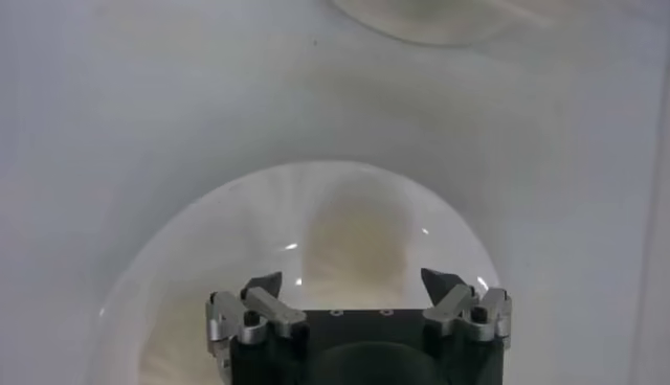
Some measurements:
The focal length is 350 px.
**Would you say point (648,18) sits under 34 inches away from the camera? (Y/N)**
Y

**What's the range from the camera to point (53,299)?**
Around 8.8 inches.

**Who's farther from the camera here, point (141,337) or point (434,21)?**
Probably point (434,21).

